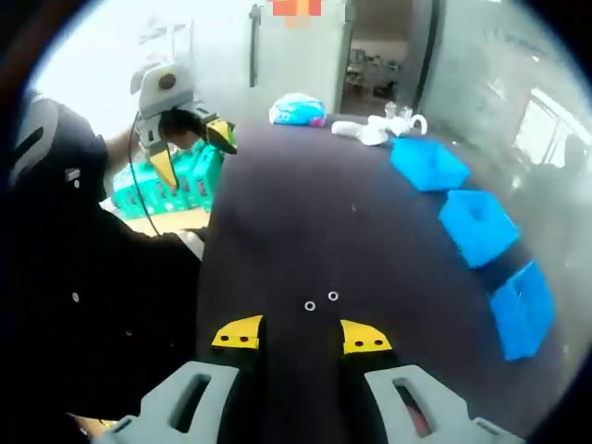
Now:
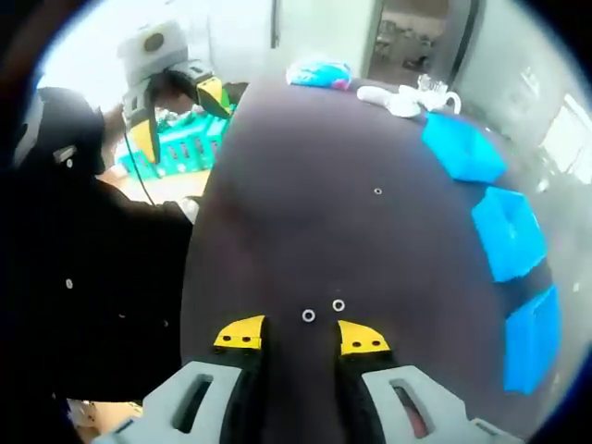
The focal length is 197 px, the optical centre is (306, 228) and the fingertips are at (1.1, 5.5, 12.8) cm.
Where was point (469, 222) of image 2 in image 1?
[439, 225]
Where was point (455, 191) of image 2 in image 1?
[424, 201]
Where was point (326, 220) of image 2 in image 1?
[315, 233]
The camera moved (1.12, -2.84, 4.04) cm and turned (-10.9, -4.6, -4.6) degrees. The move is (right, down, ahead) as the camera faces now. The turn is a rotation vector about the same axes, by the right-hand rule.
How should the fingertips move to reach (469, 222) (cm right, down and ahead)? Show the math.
In image 1: (439, 225)
Lens distortion: too large to triangulate
Estimated depth ≈ 19.8 cm
Right of the camera ≈ 22.0 cm
Down from the camera ≈ -0.9 cm
From the fingertips = (right, down, depth) - fingertips = (22.0, -0.9, 19.8) - (1.1, 5.5, 12.8) = (20.9, -6.4, 7.0) cm
Between the fingers? no
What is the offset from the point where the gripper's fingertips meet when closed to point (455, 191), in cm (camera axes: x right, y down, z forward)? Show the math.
In image 1: (424, 201)
Lens distortion: too large to triangulate
Estimated depth ≈ 22.5 cm
Right of the camera ≈ 22.0 cm
Down from the camera ≈ -5.6 cm
From the fingertips = (right, down, depth) - fingertips = (22.0, -5.6, 22.5) - (1.1, 5.5, 12.8) = (20.9, -11.1, 9.7) cm
Between the fingers? no
